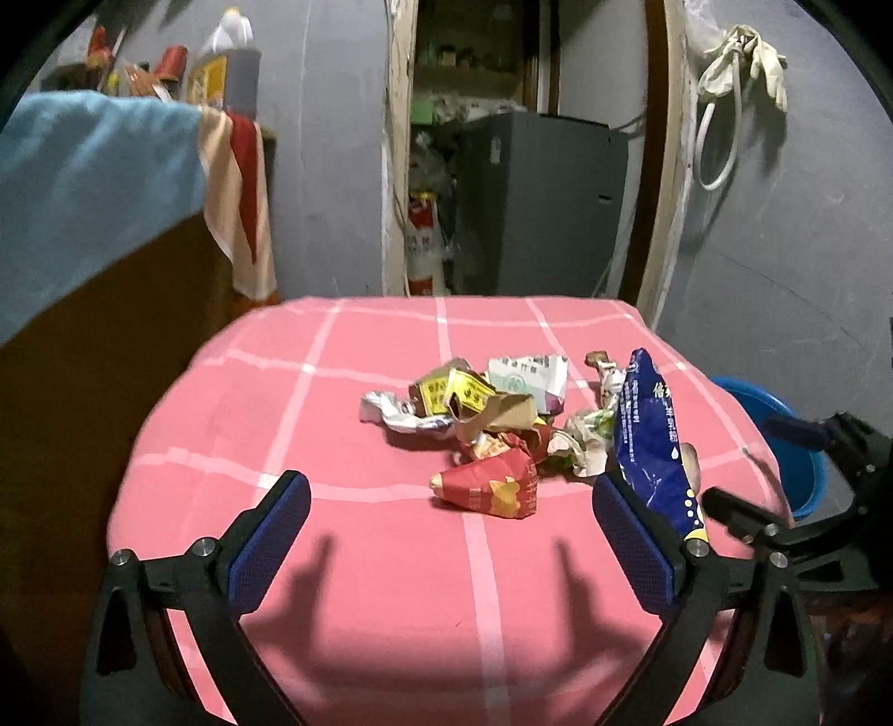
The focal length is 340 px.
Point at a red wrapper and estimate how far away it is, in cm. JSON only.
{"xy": [497, 485], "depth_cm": 14.5}
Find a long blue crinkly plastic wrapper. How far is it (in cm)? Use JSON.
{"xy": [646, 439], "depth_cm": 16.0}
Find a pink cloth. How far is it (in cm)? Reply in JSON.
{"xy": [404, 611], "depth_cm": 11.5}
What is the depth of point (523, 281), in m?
1.13
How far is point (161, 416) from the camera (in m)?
0.17
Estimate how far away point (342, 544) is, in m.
0.14
